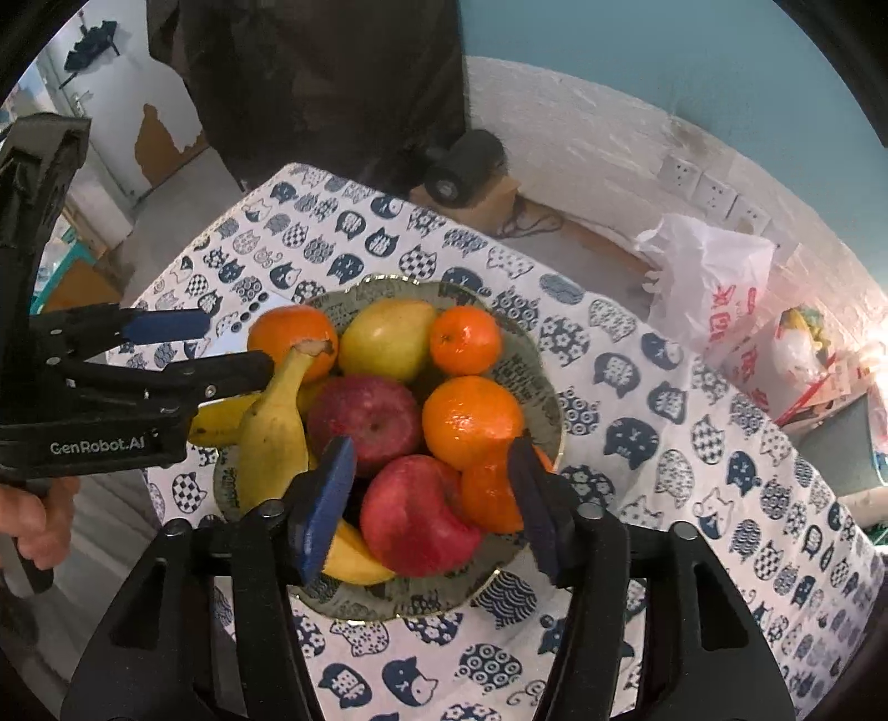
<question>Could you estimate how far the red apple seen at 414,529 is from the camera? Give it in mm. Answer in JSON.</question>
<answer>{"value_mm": 157}</answer>
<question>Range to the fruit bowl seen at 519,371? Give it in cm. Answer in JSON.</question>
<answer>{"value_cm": 22.2}</answer>
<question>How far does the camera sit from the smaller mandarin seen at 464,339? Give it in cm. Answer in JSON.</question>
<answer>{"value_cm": 21.5}</answer>
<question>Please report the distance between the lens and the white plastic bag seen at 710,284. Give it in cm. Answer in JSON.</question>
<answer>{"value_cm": 44.5}</answer>
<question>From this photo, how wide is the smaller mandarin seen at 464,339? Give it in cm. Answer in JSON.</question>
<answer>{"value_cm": 4.7}</answer>
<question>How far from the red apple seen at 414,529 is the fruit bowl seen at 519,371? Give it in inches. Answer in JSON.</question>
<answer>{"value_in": 4.8}</answer>
